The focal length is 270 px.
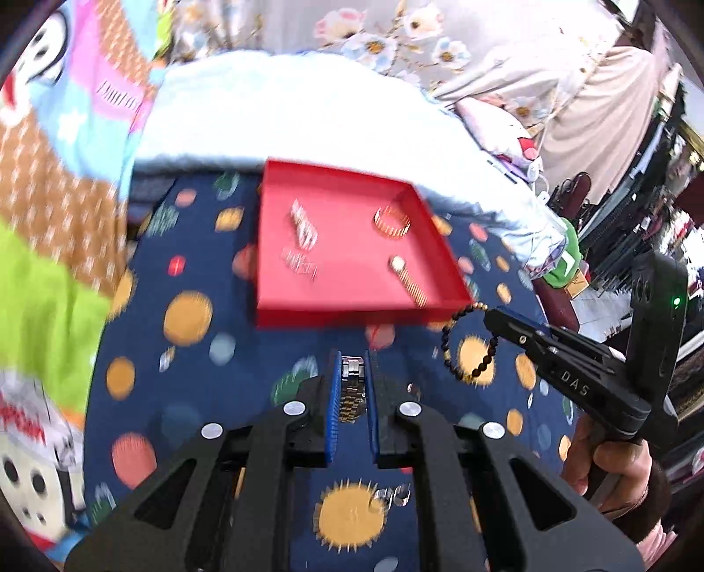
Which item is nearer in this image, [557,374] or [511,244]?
[557,374]

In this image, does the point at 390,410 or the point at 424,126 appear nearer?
the point at 390,410

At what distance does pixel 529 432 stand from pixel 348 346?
0.930 feet

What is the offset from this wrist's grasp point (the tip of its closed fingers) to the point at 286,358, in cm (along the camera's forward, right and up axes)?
(11.3, -6.2, -3.3)

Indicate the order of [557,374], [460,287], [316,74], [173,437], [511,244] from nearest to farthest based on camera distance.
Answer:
1. [557,374]
2. [173,437]
3. [460,287]
4. [511,244]
5. [316,74]

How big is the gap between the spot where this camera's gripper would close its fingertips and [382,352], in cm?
15.7

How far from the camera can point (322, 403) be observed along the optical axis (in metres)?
0.080

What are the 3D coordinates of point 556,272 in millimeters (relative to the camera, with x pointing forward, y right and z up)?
(1072, 1021, 72)

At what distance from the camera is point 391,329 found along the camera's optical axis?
30.0 cm

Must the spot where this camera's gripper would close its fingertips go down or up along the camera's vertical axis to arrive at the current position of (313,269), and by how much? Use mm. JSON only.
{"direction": "up", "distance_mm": 55}

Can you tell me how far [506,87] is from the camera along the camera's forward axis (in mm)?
828

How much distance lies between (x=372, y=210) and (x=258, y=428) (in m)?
0.395

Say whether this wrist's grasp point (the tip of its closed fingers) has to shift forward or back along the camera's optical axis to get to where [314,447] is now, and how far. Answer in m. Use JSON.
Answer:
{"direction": "back", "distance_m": 0.068}

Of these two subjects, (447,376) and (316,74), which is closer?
(447,376)

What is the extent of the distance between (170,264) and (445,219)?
0.456 metres

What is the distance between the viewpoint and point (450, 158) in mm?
631

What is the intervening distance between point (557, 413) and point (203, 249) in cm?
56.1

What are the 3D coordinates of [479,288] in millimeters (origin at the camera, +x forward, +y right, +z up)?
(402, 204, -3)

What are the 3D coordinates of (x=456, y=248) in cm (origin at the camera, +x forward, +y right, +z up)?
(44.2, 18.0, 6.6)

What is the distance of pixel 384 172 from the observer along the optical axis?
1.430ft

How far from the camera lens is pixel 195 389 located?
19.5 cm

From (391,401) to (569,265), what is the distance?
4.802 feet

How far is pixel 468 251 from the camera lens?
1.486ft

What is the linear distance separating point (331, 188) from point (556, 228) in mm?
776

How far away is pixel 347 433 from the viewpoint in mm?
220

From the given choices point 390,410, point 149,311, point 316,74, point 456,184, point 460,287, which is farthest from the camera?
point 316,74

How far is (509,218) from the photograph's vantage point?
578 millimetres
